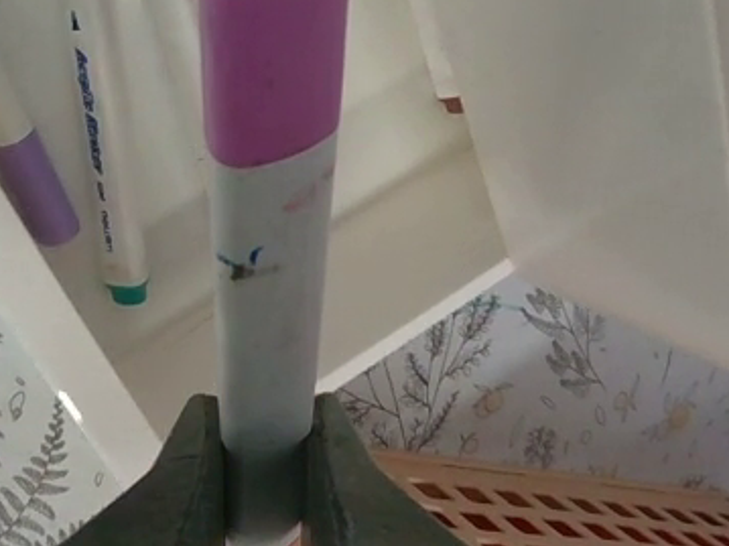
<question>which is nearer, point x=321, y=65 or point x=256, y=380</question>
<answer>Point x=321, y=65.</answer>
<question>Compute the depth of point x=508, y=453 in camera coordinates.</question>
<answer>37.6 cm.</answer>
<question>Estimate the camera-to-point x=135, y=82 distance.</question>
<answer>23.6 cm.</answer>
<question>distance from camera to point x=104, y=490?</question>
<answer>28.3 cm.</answer>
